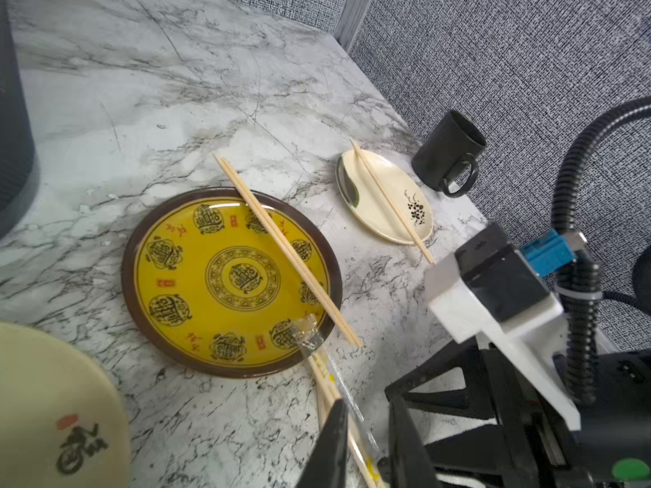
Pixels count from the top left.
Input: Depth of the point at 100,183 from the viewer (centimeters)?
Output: 22.5 centimeters
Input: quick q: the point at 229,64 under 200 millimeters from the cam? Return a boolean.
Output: False
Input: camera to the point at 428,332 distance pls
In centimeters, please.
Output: 27.9 centimeters
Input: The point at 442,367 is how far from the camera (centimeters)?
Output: 18.1 centimeters
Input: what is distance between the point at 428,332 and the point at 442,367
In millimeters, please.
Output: 101 millimeters
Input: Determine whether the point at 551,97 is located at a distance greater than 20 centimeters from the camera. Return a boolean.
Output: True
